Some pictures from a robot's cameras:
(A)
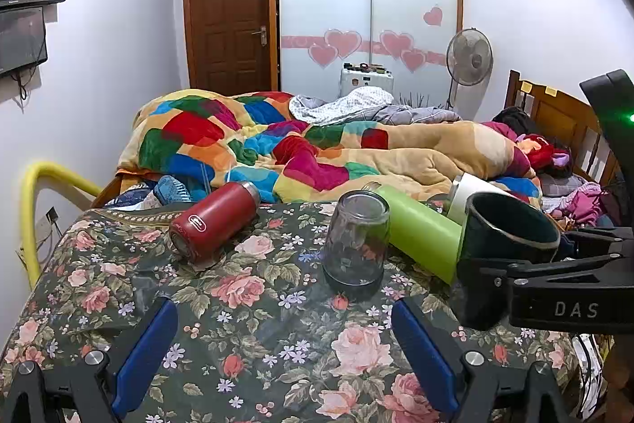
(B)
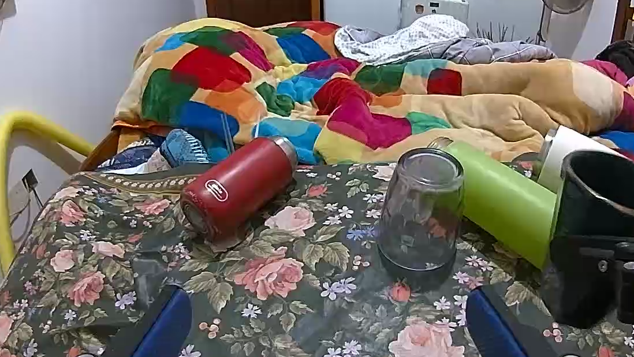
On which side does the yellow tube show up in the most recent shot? Left.
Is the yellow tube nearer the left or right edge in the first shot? Left.
